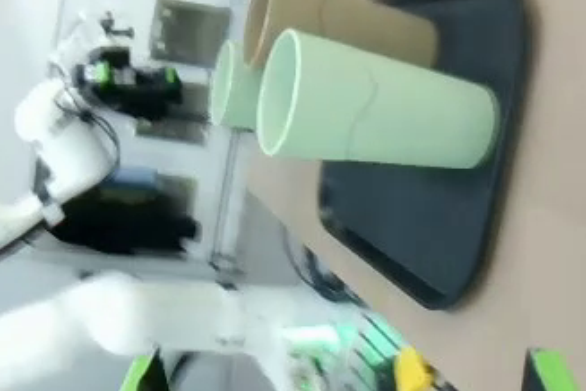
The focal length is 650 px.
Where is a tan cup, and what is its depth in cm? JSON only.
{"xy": [284, 2], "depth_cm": 49.6}
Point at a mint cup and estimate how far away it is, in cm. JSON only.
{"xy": [336, 101], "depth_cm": 40.7}
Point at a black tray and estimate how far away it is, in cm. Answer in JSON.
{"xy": [420, 223], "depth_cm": 55.0}
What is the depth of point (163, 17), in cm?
402.5
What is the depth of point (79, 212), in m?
3.916
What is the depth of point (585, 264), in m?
0.367
